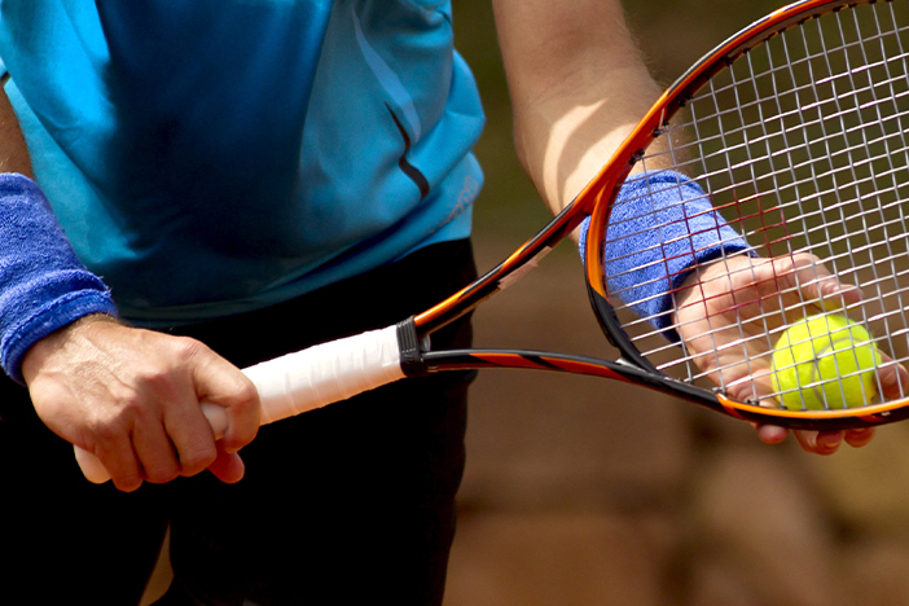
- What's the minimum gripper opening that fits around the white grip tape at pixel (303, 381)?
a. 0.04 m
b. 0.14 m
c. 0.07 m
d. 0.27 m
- a
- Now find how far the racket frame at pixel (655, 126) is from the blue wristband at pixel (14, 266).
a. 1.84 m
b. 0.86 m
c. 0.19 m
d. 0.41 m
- d
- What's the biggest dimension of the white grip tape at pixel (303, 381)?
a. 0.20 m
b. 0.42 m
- a
